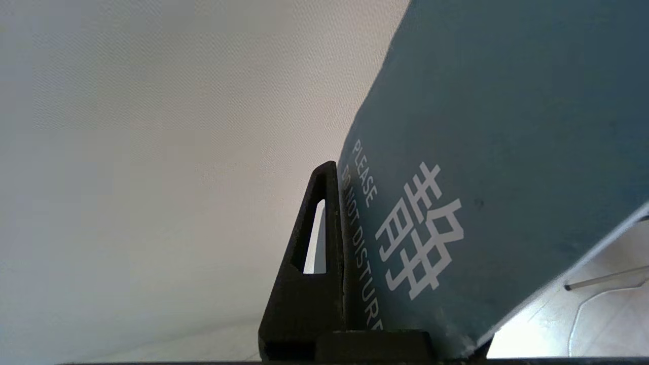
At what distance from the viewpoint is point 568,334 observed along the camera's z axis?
1.252m

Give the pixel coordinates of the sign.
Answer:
(481, 178)

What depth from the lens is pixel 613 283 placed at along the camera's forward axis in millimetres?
1433

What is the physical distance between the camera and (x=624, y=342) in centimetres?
132.1

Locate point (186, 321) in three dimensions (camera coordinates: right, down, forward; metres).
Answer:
(-0.310, 0.294, 0.741)

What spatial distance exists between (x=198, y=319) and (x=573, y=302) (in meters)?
1.411

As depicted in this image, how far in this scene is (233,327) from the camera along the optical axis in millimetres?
933

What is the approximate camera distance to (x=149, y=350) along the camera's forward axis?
857 mm

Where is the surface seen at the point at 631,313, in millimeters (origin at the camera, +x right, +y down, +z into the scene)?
(1286, 519, 1394)

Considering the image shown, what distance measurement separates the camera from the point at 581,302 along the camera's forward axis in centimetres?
133.8

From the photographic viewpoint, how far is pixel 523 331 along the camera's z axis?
120.0 cm

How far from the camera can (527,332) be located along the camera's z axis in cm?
120.4
